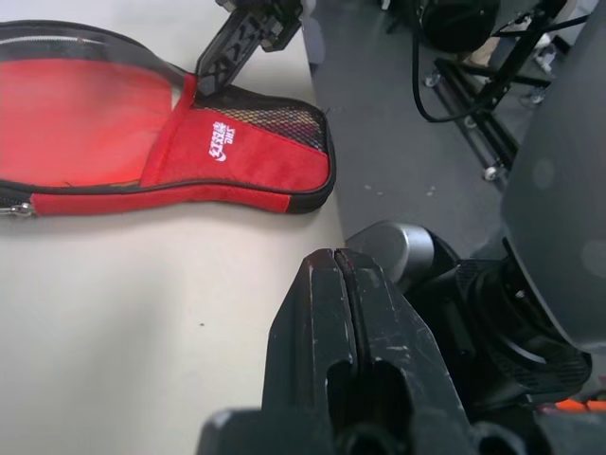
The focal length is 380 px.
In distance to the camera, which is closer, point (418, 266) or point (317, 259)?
point (317, 259)

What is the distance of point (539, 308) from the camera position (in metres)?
0.23

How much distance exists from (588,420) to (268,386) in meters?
0.05

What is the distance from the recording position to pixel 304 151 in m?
0.28

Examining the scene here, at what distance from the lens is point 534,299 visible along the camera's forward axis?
232mm

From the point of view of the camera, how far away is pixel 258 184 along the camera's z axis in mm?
253

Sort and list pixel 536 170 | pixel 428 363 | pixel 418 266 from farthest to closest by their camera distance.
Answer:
pixel 418 266, pixel 536 170, pixel 428 363

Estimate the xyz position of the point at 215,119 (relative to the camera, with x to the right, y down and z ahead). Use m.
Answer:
(-0.068, -0.077, 0.275)

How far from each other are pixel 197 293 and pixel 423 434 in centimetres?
19.2

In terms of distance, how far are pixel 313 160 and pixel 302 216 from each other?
0.136 feet

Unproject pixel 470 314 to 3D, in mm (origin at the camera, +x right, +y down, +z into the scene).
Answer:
(117, 65, 272)

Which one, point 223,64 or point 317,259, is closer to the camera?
point 317,259

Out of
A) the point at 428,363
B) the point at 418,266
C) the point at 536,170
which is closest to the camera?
the point at 428,363

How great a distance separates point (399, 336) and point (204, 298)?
7.15 inches

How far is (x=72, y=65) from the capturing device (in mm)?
284

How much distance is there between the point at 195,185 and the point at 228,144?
4.2 cm

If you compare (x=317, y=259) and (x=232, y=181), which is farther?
(x=232, y=181)

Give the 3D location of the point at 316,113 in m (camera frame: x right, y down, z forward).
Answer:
(0.006, -0.088, 0.298)

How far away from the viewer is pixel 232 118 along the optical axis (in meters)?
0.28

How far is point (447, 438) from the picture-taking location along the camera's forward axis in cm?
5.3

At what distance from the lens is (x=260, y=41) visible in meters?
0.28

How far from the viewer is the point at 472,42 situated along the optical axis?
0.27m
